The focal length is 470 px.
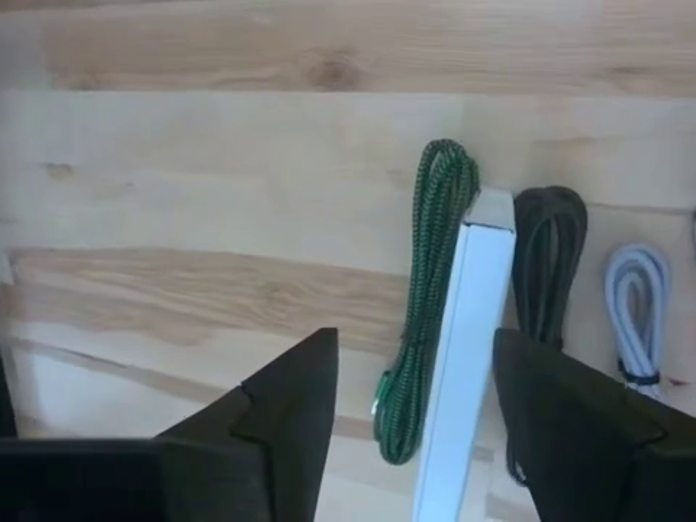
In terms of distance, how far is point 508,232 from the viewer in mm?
134

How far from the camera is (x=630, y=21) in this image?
0.579ft

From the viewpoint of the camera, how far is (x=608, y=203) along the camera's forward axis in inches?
7.66

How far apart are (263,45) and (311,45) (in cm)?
2.6

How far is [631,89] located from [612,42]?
2.0 cm

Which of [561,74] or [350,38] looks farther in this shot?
[350,38]

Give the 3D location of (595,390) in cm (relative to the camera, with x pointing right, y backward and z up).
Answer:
(3.9, -7.1, -2.0)

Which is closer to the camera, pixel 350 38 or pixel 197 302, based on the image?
pixel 350 38

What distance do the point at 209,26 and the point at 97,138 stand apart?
104mm

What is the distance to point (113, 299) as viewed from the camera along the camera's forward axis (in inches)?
12.66

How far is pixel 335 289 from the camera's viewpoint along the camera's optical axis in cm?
25.5

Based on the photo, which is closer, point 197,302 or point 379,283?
point 379,283

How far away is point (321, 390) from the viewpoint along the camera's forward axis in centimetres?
8.5

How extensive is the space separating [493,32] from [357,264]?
4.90 inches

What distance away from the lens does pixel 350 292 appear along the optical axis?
0.252 metres

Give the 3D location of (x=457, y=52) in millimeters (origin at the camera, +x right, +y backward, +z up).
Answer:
(48, -203, 91)

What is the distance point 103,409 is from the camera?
35.5 cm

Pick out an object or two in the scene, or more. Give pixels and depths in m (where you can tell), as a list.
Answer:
- white box (466, 364): 0.149 m
- coiled green braided cable (418, 296)
